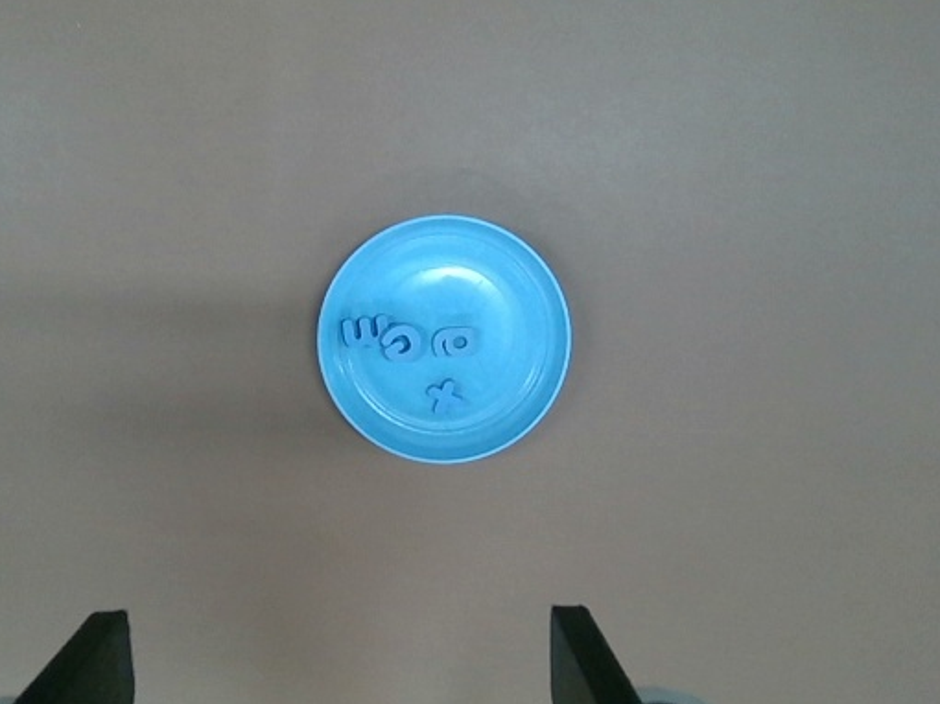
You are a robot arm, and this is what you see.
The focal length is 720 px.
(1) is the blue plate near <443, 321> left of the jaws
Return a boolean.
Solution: False
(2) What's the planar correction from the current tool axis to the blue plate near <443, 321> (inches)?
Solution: Right by 2.4 in; up by 1.7 in.
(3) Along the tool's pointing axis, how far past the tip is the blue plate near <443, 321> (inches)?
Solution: 16.6 in.
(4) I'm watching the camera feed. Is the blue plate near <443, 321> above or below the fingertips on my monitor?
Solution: Above.
